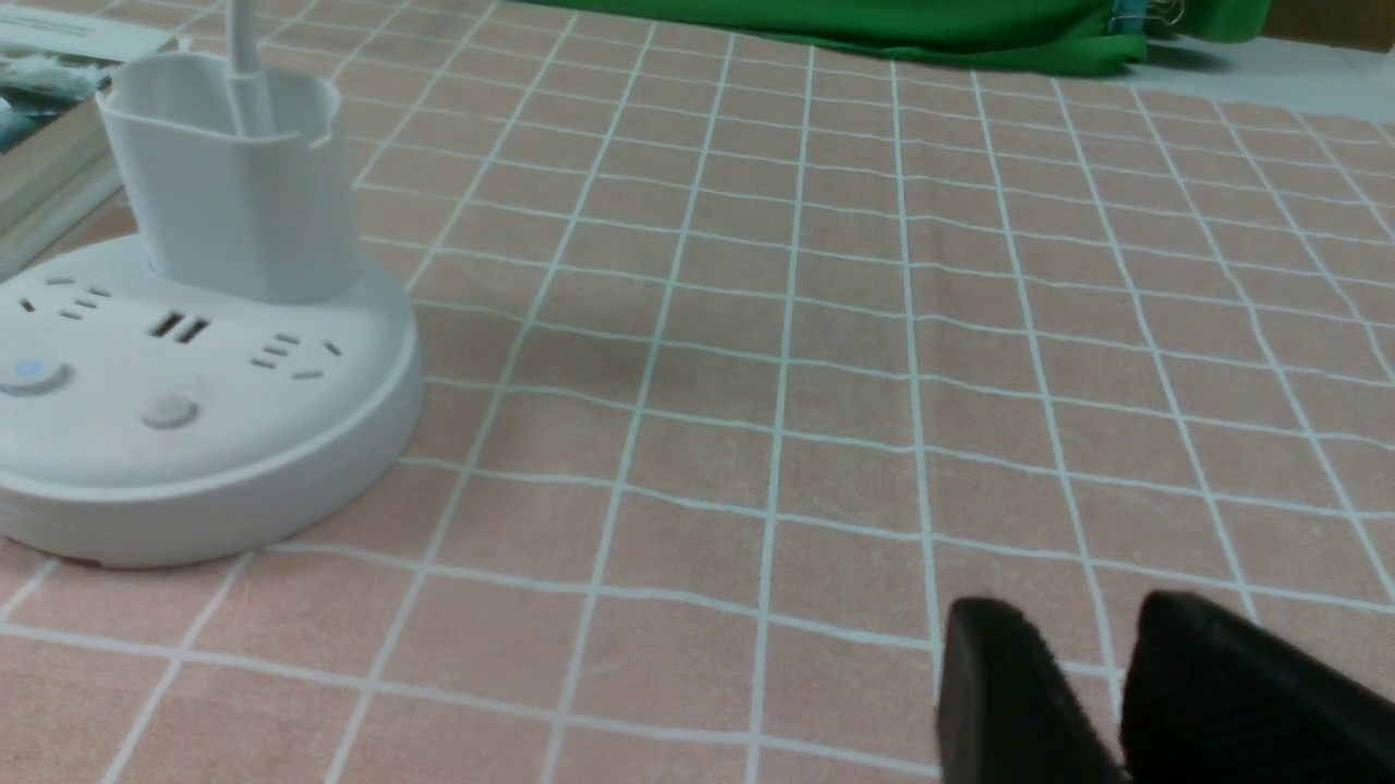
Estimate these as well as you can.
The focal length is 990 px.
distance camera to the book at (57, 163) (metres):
0.372
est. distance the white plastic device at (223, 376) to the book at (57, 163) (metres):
0.162
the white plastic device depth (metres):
0.283
